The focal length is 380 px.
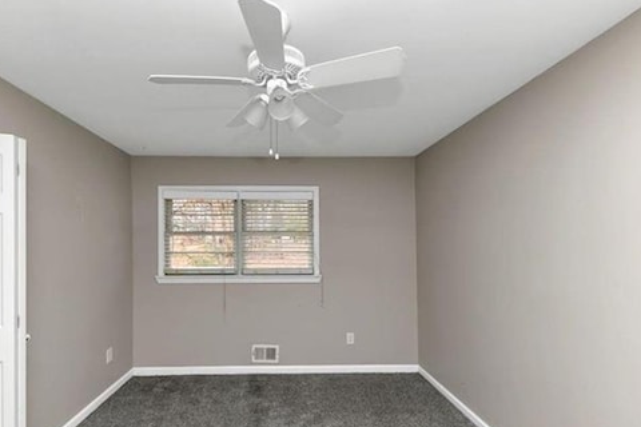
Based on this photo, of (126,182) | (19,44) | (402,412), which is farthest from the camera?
(126,182)

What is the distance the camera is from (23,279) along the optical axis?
1.94 m

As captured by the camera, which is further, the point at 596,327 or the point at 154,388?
the point at 154,388

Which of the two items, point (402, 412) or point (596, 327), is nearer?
point (596, 327)

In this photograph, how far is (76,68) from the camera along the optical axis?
2041mm

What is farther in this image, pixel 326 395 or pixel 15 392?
pixel 326 395

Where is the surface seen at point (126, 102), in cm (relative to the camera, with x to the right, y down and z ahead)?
(-133, -76, 252)

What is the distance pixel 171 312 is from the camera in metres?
3.96

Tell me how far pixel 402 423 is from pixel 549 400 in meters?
1.13

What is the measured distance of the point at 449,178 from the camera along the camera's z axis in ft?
11.7

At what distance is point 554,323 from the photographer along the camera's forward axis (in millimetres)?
2215

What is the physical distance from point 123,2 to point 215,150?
233 centimetres

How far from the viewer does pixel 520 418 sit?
96.6 inches

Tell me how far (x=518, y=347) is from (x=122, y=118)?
3265 millimetres

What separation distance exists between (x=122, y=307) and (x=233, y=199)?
1.62m

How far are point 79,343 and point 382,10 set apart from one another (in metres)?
3.16

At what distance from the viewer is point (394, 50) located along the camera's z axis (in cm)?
137

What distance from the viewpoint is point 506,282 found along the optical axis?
2.67 m

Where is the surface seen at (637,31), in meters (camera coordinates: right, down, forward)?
(1.34, -0.77, 1.79)

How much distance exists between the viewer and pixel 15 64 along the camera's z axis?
1986mm

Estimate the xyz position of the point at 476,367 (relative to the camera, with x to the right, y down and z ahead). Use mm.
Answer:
(1218, 1227, 3006)

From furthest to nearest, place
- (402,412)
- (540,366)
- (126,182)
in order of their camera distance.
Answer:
(126,182), (402,412), (540,366)

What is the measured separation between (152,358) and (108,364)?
60cm
